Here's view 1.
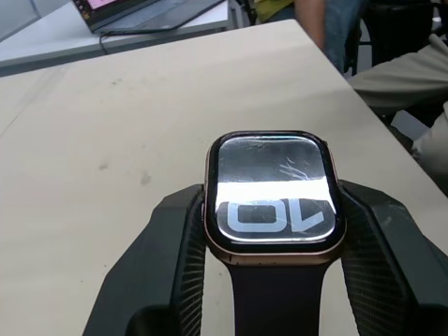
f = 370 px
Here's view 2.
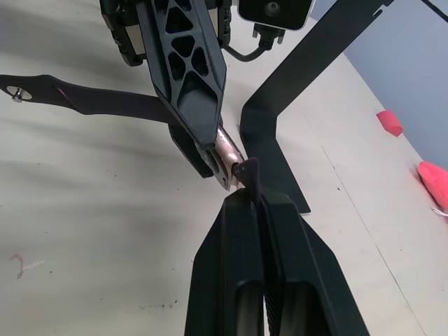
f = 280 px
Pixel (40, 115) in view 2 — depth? The estimated depth of pixel (40, 115) in view 2 from the camera is 17.3 centimetres.
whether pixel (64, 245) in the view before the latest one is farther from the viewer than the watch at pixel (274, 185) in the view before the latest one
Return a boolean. True
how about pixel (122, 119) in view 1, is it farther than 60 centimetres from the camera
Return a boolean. False
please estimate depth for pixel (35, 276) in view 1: Pixel (35, 276) in view 1 lies at roughly 24.1 centimetres from the camera.
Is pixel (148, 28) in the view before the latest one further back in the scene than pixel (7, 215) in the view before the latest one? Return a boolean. True
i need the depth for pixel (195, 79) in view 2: The camera depth at pixel (195, 79) in view 2 is 9.8 centimetres.
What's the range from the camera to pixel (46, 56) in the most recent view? The camera is separated from pixel (46, 56) in the most recent view by 20.1 centimetres.
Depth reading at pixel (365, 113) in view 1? The image puts pixel (365, 113) in view 1 at a depth of 32.6 centimetres.
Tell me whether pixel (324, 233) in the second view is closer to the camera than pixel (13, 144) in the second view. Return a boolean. False
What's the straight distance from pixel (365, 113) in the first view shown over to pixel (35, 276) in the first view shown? Measured in 3D, the distance from pixel (365, 113) in the first view shown to pixel (35, 276) in the first view shown is 28.9 centimetres.
